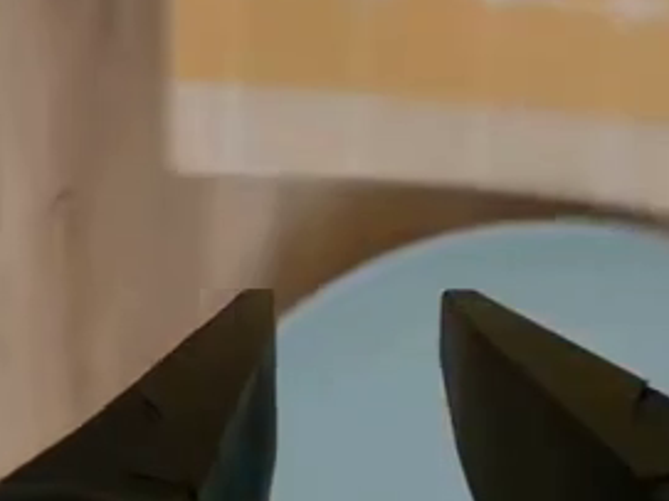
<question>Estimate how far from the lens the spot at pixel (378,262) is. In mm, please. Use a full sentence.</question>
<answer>The distance from the camera to the spot at pixel (378,262) is 210 millimetres.</answer>
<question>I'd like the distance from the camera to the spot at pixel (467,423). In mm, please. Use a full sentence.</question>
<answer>Seen from the camera, the spot at pixel (467,423) lies at a depth of 98 millimetres.</answer>
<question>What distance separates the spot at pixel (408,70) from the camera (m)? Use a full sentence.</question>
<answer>Relative to the camera, the spot at pixel (408,70) sits at a depth of 0.203 metres.</answer>
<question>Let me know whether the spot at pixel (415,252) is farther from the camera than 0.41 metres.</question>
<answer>no</answer>
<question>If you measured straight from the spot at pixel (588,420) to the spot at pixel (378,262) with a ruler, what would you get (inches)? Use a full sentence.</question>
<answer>The spot at pixel (588,420) and the spot at pixel (378,262) sit about 5.5 inches from each other.</answer>
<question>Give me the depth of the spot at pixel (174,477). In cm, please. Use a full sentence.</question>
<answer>The spot at pixel (174,477) appears at a camera distance of 6.0 centimetres.</answer>
